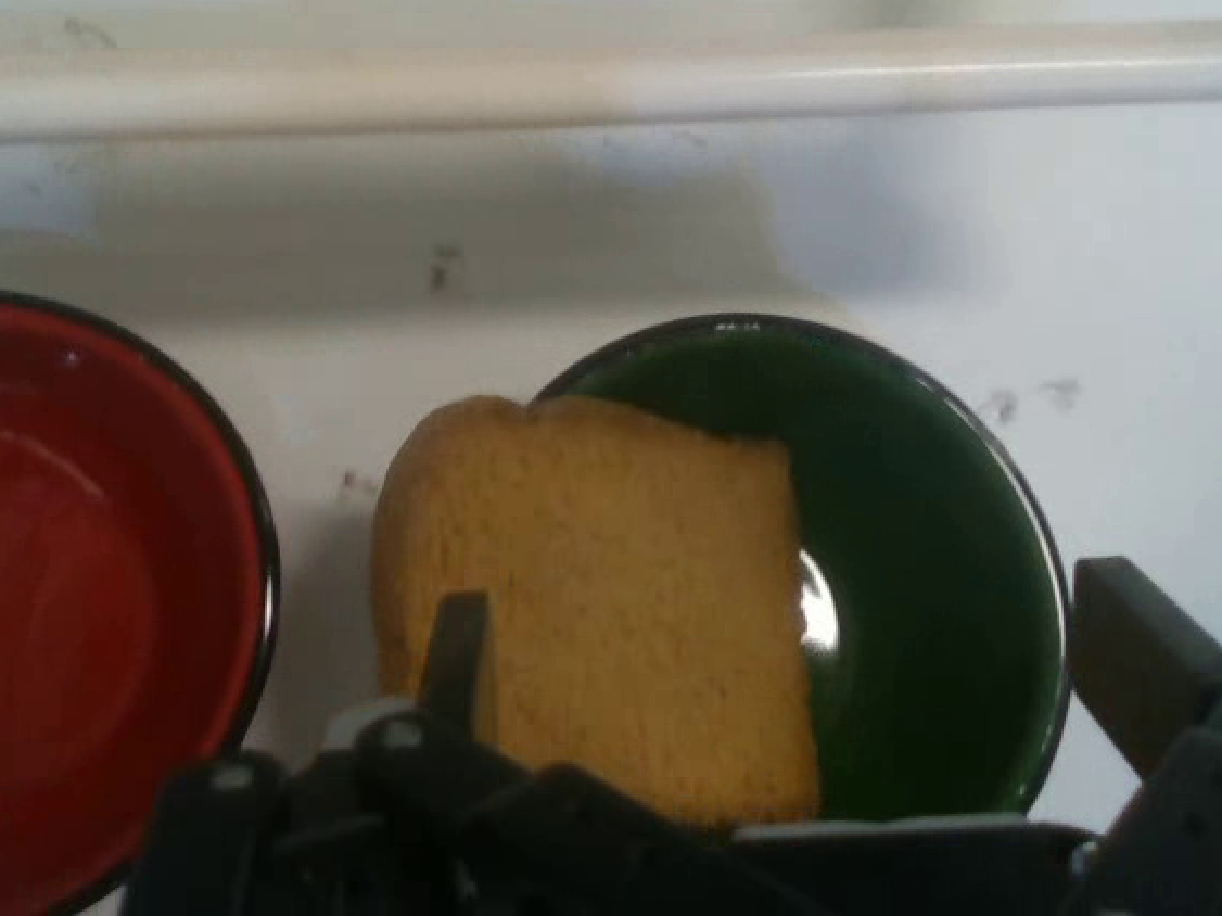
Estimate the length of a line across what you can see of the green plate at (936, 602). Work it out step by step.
True size ~ 14.8 cm
Edge pixels: (700, 317), (1030, 804)
Size in the image = sqrt((1030 - 700)**2 + (804 - 317)**2) = 588 px
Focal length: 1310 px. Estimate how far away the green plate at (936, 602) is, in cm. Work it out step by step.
Depth = focal length * true size / size in the image = 1310 * 14.8 / 588 = 33.0 cm
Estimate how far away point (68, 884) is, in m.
0.320
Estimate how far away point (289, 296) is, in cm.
39.8
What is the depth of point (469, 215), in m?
0.412
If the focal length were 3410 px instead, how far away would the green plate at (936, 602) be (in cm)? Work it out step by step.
Depth = focal length * true size / size in the image = 3410 * 14.8 / 588 = 85.8 cm
